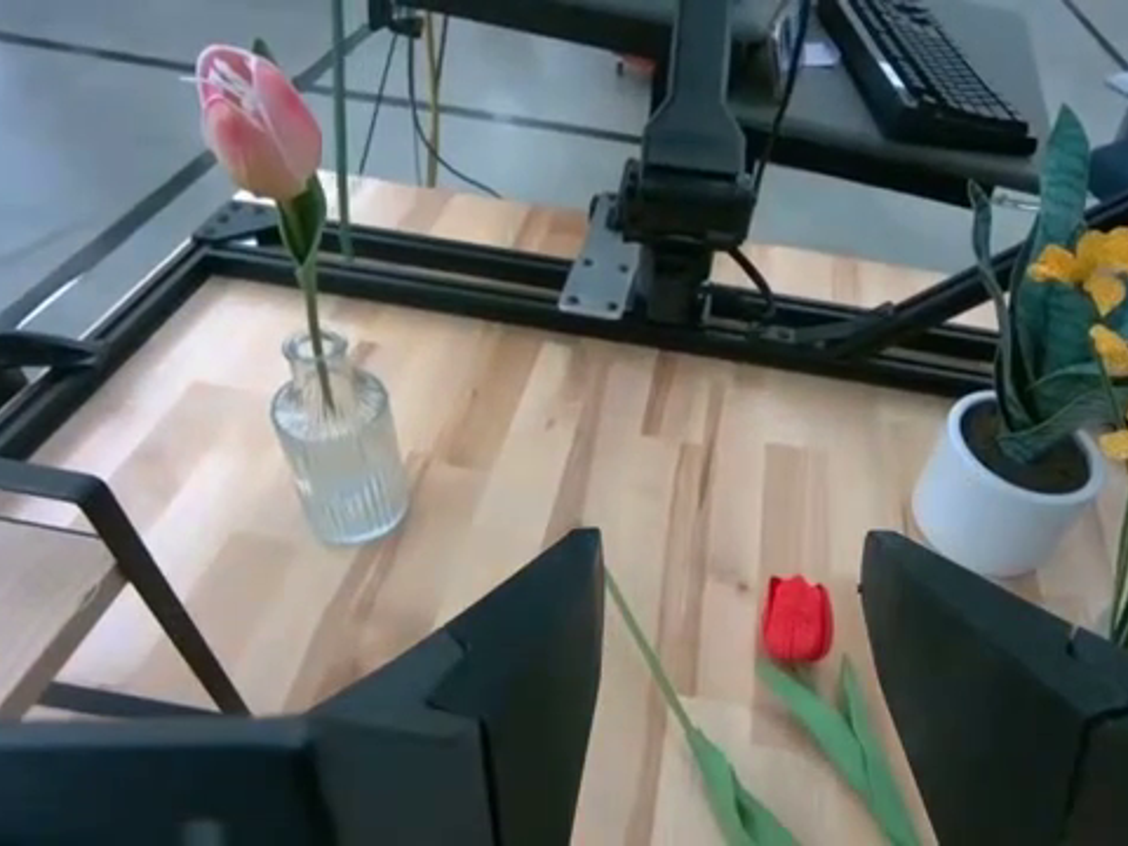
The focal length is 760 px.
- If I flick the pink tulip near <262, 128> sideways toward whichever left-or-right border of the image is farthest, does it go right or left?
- Right.
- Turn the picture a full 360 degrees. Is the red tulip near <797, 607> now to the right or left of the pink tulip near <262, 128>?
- Right.
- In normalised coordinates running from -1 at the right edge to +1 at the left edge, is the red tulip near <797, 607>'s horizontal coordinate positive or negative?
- Negative.
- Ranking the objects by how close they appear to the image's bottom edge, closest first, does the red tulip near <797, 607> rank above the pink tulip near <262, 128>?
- Yes.
